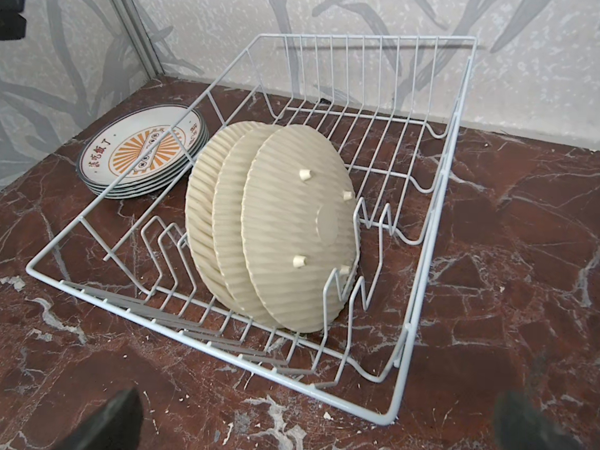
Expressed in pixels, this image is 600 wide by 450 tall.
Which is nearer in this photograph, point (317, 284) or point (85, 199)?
point (317, 284)

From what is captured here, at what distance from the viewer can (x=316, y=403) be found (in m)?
0.33

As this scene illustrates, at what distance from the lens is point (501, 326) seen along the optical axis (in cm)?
33.4

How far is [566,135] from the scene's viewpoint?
0.48 m

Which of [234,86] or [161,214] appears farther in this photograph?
[234,86]

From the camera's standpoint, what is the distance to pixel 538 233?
38.6 cm

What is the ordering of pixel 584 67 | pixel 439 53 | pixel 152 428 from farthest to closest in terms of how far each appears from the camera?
1. pixel 439 53
2. pixel 584 67
3. pixel 152 428

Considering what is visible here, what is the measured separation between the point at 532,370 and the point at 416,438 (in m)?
0.12

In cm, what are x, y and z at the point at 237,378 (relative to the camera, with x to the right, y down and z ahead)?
(-5.9, 13.6, 35.4)

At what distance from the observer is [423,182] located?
18.18 inches

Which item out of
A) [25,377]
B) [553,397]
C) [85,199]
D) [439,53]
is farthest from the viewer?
[85,199]

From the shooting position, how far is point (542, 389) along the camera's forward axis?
29.7cm

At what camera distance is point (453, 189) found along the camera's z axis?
44.4cm

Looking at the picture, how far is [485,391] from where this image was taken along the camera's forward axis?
305 millimetres

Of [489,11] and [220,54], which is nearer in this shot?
[489,11]

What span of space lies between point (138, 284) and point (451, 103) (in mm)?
508

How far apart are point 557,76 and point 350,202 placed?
1.130 ft

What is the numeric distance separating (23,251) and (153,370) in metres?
0.30

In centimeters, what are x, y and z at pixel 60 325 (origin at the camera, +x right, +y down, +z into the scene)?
(-27.6, 10.7, 43.0)

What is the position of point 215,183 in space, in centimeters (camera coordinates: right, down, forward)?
(-7.0, -3.3, 29.7)

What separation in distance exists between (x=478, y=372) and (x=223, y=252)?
0.24 m

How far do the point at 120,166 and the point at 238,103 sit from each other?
0.24 meters

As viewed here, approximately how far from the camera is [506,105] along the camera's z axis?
50.6cm
